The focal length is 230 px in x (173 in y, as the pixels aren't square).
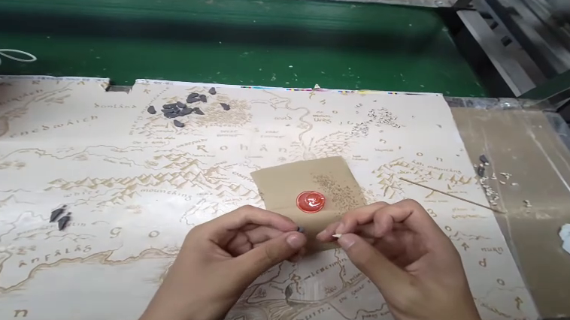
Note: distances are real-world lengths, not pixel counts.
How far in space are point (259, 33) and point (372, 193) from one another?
0.482 meters

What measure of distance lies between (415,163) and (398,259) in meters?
0.214

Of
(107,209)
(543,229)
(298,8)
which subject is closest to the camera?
(107,209)

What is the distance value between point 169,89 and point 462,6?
78.0cm

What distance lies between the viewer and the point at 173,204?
0.316m

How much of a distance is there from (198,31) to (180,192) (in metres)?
0.443

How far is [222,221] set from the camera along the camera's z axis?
0.208 meters

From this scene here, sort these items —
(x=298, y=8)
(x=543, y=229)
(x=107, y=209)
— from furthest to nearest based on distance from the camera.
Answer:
(x=298, y=8) > (x=543, y=229) > (x=107, y=209)

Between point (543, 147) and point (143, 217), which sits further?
point (543, 147)

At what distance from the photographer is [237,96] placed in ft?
1.292

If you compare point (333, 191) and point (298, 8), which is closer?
point (333, 191)

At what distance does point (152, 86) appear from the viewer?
386mm

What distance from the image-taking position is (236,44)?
467mm

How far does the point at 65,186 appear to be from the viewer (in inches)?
12.38

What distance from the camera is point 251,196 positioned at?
0.327 meters

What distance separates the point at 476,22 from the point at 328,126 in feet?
1.947

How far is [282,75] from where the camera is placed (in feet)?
1.422

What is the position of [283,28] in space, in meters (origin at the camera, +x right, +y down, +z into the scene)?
(-0.003, -0.386, 0.501)

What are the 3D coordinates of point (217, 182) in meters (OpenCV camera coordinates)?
(-0.094, 0.041, 0.332)

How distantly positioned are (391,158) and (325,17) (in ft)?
1.572

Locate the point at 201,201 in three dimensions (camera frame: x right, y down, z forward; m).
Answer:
(-0.112, 0.074, 0.320)

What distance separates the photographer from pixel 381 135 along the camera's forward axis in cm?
38.5
